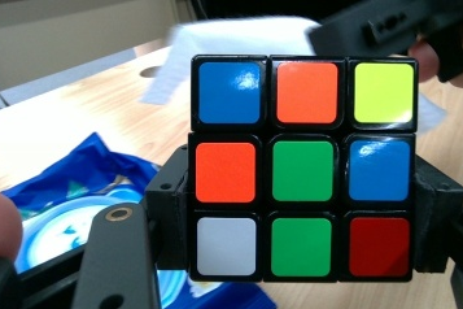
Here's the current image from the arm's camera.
I'm trying to figure out the layout here. Is the blue wet-wipe packet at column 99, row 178 on the left or the right of the colour cube at column 301, row 138 in the photo? Answer in JSON. Answer: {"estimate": "left"}
is a 10 cm opening between the fingers too small for the colour cube at column 301, row 138? Answer in JSON. Answer: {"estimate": false}
If someone dragged the blue wet-wipe packet to the colour cube at column 301, row 138, would that drag bring the object closer to the camera or farther from it? Answer in JSON. Answer: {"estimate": "closer"}
